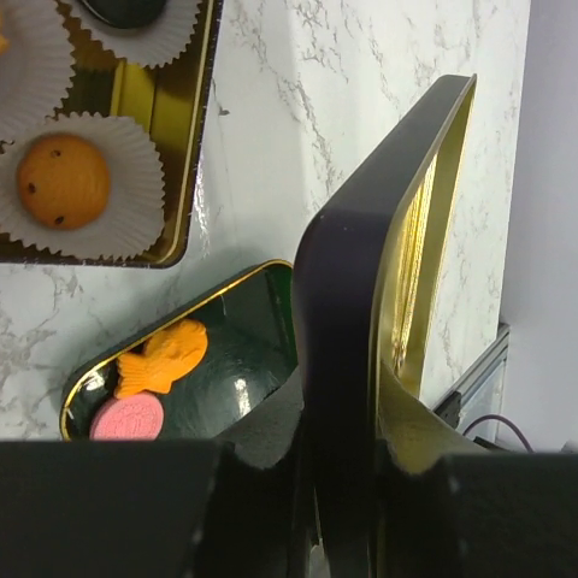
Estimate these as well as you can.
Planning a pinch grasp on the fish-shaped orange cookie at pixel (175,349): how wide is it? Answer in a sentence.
A grasp on the fish-shaped orange cookie at pixel (175,349) requires a jaw opening of about 1.2 in.
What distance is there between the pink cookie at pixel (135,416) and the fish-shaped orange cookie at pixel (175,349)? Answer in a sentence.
Measured point to point, the pink cookie at pixel (135,416) and the fish-shaped orange cookie at pixel (175,349) are 1.9 in apart.
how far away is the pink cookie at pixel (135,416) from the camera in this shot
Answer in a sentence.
Seen from the camera, the pink cookie at pixel (135,416) lies at a depth of 11.3 in.
